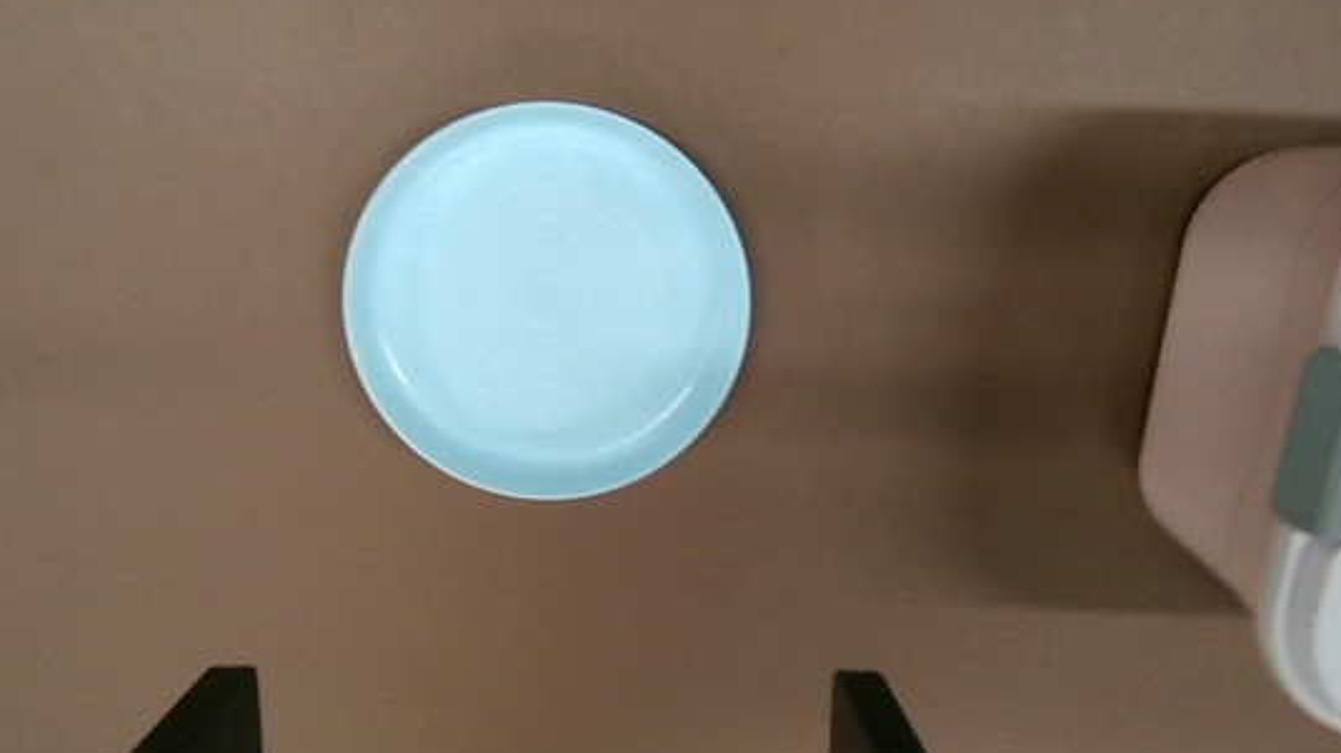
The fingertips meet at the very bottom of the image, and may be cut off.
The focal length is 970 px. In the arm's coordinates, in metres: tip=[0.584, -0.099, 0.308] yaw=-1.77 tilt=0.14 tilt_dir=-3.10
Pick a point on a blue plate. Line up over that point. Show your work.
Blue plate: at (544, 301)
Spot straight below the gripper: (562, 348)
Gap right in the image ≈ -0.008 m
Gap up in the image ≈ 0.023 m
Image right, in the arm's axes = (cos(yaw), sin(yaw)) = (cos(-1.77), sin(-1.77)) = (-0.198, -0.980)
Image up, in the arm's axes = (-sin(yaw), cos(yaw)) = (0.980, -0.198)
Move = gap right × image right + gap up × image up = -0.008 × (-0.198, -0.980) + 0.023 × (0.980, -0.198) = (0.024, 0.003) m
Goal = tip + move = (0.584, -0.099) + (0.024, 0.003) = (0.608, -0.096) m
Length of the move = √(0.024² + 0.003²) = 0.024 m
Lined up before the move (within 0.02 m)? 0.024 ≥ 0.02, so no
